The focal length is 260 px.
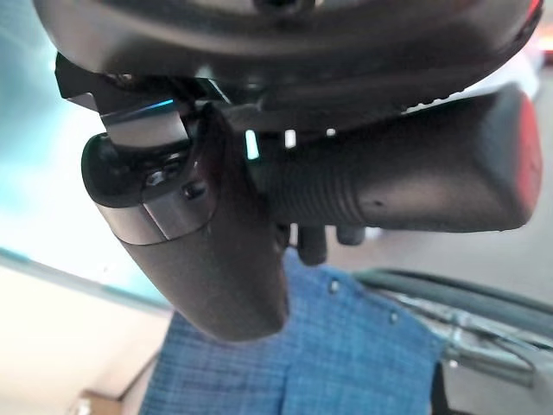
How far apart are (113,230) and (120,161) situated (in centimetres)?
1.7

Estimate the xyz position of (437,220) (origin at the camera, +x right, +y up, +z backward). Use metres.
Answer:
(0.037, -0.001, -0.060)

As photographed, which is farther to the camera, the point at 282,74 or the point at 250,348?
the point at 250,348

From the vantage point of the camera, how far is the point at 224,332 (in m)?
0.088

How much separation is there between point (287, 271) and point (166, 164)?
0.544ft

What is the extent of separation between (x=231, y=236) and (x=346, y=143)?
38 millimetres

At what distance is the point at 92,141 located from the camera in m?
0.062

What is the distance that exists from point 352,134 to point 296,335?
182 mm

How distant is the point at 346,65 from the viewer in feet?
0.167

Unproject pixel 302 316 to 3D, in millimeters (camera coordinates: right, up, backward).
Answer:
(22, -84, -216)

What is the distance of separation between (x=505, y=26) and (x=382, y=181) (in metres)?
0.033

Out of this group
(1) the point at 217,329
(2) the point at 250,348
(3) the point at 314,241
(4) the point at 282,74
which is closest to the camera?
(4) the point at 282,74

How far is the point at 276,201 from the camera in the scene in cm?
7.5

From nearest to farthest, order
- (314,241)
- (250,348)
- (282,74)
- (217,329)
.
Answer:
(282,74), (217,329), (314,241), (250,348)

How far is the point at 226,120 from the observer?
0.071 meters

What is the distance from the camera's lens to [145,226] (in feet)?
0.199

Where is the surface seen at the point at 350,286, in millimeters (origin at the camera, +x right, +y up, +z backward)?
(75, -72, -265)

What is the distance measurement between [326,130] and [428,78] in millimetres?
31

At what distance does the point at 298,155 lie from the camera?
0.238ft

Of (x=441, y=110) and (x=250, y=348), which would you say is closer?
(x=441, y=110)

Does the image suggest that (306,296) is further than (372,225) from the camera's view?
Yes

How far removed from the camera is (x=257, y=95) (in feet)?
0.198

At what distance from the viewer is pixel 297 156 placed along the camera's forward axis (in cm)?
7.3
